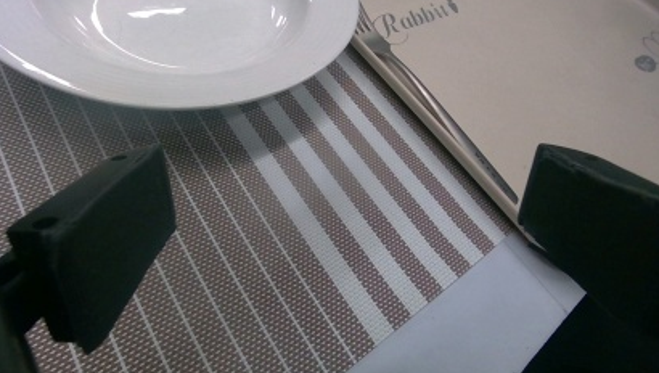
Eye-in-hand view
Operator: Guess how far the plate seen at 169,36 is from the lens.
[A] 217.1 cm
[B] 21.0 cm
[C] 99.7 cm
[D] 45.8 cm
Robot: [B] 21.0 cm
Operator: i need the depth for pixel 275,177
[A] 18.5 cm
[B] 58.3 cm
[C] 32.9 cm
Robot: [A] 18.5 cm
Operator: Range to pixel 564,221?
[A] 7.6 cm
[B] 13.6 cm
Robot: [A] 7.6 cm
